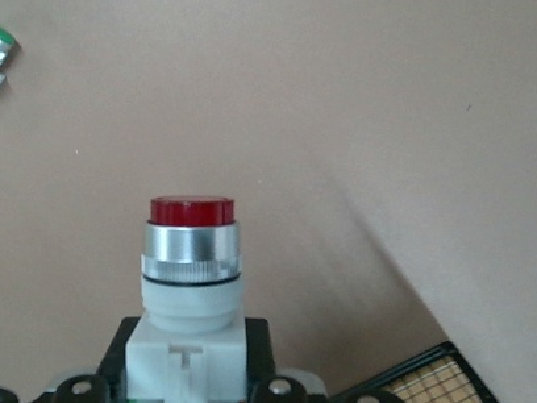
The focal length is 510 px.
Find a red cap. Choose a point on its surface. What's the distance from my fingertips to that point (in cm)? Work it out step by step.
Where the fingertips would meet: pixel (193, 366), depth ~ 16.4 cm
Red cap: pixel (170, 210), depth ~ 13.6 cm
Ahead = object depth - fingertip depth = 13.6 - 16.4 = -2.8 cm
Right of the fingertips ~ -0.4 cm
Down from the fingertips ~ -5.2 cm
Total distance = sqrt(ahead**2 + right**2 + down**2) = sqrt((-2.8)**2 + (-0.4)**2 + (-5.2)**2) = 5.9 cm
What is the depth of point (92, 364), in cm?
45.6
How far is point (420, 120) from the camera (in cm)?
40.3
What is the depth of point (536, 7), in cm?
38.2
